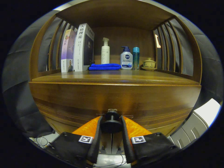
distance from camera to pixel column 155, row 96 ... 13 cm
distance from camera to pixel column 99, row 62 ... 45 cm
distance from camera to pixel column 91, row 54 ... 37 cm
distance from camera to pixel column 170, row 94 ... 12 cm
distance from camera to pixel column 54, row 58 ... 24 cm
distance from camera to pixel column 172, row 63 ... 26 cm
